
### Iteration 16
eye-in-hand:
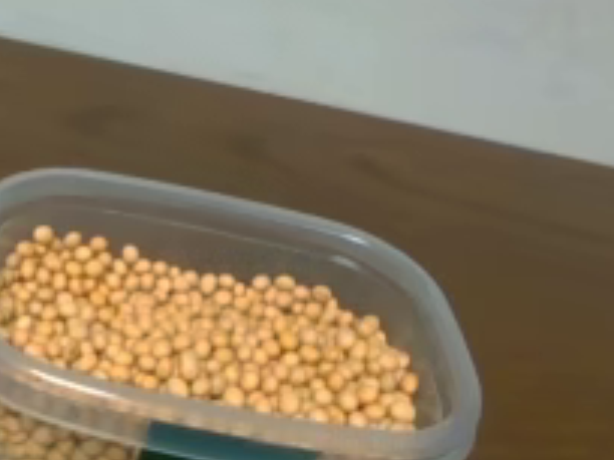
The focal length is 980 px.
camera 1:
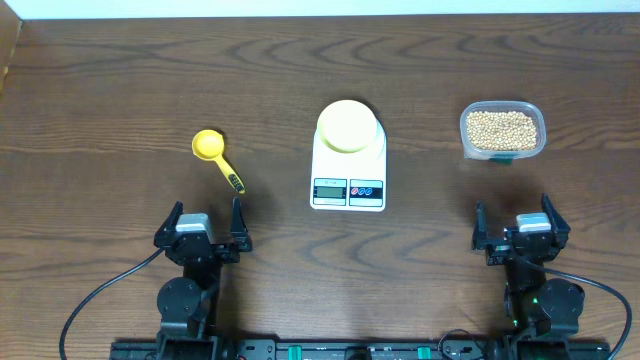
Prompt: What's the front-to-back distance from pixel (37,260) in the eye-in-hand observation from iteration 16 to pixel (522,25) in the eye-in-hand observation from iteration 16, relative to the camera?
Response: 33.5 centimeters

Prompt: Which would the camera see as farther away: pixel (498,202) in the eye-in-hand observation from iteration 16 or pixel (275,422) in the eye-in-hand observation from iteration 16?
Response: pixel (498,202) in the eye-in-hand observation from iteration 16


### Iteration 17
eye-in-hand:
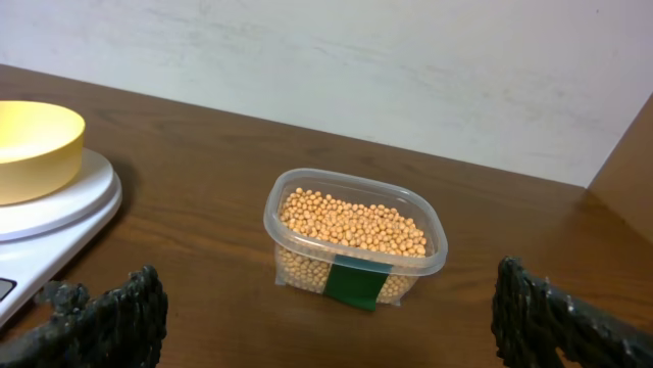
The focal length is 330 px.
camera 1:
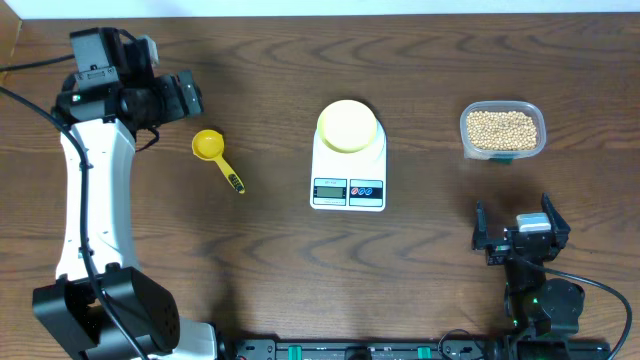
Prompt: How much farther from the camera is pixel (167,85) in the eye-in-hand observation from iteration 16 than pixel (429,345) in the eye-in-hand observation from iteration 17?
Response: 31.6 centimeters

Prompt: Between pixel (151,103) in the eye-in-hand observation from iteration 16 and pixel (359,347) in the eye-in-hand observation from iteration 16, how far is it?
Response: 28.8 centimeters

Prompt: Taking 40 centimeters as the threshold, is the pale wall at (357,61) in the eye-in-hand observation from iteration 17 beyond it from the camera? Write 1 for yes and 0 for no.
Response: 1

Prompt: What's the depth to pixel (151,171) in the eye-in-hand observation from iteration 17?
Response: 41.3 centimeters

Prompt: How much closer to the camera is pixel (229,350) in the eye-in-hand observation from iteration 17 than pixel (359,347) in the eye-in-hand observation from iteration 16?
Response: 7.8 centimeters

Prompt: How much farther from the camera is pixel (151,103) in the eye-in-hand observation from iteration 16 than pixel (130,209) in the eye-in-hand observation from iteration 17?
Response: 21.6 centimeters

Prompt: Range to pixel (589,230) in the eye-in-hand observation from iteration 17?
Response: 49.0 centimeters

